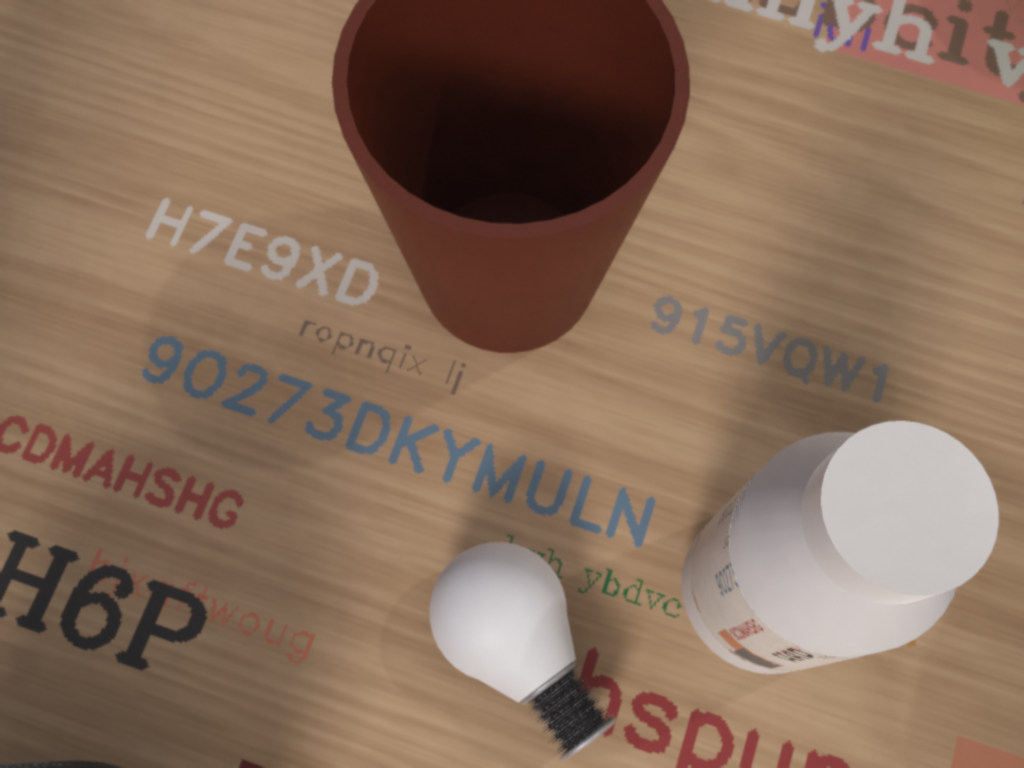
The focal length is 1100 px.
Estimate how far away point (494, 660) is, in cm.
25.5
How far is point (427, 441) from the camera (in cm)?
29.9
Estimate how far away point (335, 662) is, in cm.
28.1
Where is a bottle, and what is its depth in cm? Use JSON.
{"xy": [840, 548], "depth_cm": 18.4}
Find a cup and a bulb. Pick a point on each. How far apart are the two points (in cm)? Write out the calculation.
Cup: pixel (510, 147), depth ≈ 29.8 cm
Bulb: pixel (516, 637), depth ≈ 25.3 cm
Offset in the image plane ≈ 12.2 cm
Depth offset = 29.8 - 25.3 = 4.5 cm
Distance = √(offset in the image plane² + depth offset²) = √(12.2² + 4.5²) = 13.0 cm
